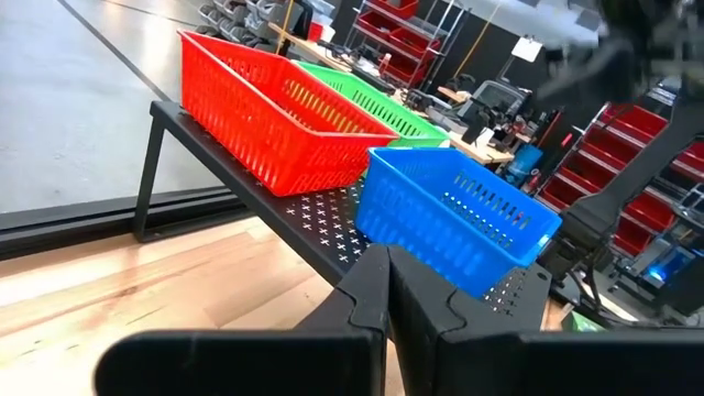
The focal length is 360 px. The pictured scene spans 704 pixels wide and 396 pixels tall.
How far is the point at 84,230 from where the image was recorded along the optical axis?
301mm

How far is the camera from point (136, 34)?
3425mm

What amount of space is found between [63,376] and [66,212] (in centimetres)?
14.8

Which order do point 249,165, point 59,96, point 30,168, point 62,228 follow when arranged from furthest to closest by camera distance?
1. point 59,96
2. point 30,168
3. point 62,228
4. point 249,165

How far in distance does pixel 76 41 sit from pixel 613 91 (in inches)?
143.74

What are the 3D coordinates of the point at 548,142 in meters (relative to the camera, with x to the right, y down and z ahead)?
(1.997, -0.608, 3.658)

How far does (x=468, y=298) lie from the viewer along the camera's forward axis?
6.9cm

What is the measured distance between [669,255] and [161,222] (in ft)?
13.524

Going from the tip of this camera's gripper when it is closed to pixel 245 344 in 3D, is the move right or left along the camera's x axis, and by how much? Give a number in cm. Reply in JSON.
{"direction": "left", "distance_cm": 2.1}

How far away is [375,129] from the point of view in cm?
29.7

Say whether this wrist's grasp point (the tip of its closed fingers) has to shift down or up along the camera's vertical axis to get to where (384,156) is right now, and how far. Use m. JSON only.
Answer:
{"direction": "up", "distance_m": 0.049}

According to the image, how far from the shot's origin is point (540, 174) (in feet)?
12.274

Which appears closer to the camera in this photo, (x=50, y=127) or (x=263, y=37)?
(x=50, y=127)

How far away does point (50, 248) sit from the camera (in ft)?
0.935

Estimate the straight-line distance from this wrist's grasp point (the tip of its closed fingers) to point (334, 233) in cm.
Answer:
12.6

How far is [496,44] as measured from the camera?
435.9cm

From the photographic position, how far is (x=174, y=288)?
12.12 inches

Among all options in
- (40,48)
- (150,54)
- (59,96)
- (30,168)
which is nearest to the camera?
(30,168)

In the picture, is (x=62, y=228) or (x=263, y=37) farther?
(x=263, y=37)

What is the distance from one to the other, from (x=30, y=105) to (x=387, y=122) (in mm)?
2324

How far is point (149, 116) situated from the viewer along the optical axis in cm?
232.6

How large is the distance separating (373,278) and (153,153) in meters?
0.276

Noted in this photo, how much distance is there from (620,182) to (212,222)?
634 millimetres

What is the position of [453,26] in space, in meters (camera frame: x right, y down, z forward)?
(1.254, -2.215, 4.499)

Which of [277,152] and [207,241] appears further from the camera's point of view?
[207,241]

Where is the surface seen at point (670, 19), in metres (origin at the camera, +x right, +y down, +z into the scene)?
(0.267, -0.154, 0.299)

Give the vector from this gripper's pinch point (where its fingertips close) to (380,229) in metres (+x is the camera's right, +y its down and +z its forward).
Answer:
(0.006, -0.001, 0.123)
